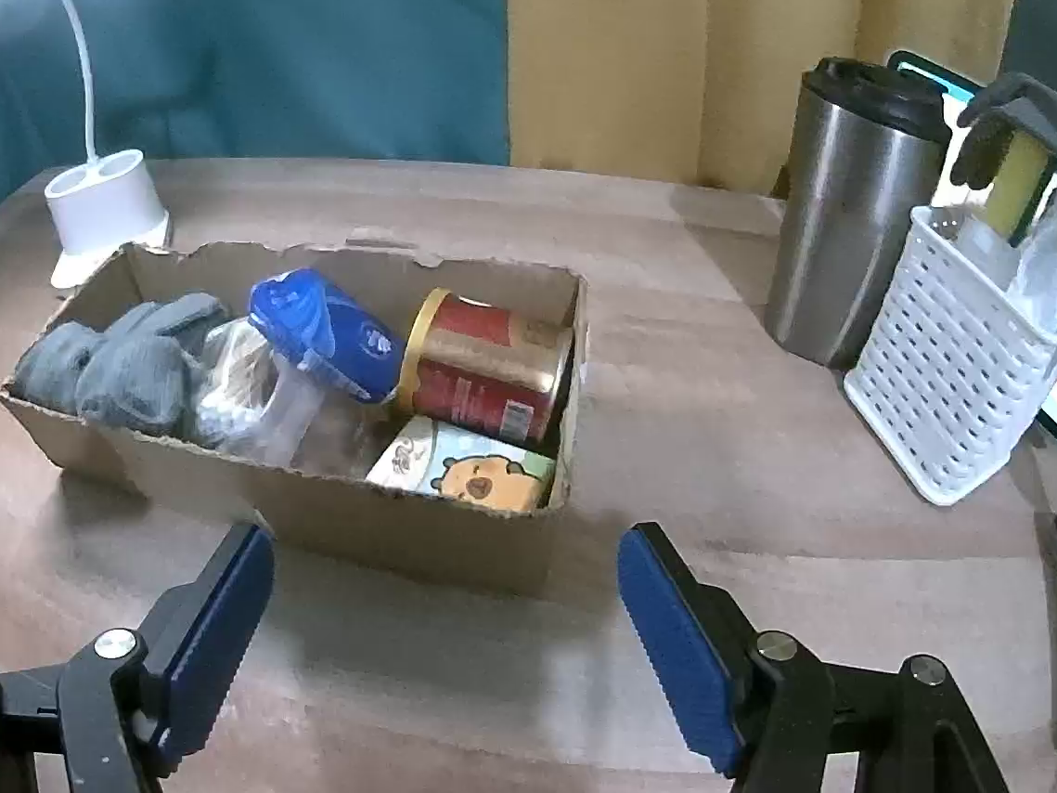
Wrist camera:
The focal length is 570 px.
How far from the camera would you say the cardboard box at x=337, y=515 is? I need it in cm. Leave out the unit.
18.6
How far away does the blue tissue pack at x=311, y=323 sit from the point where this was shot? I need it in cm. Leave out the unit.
22.6
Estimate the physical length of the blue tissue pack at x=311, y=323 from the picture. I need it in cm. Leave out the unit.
7.3
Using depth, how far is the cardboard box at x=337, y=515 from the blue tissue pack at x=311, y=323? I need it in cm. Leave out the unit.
8.1
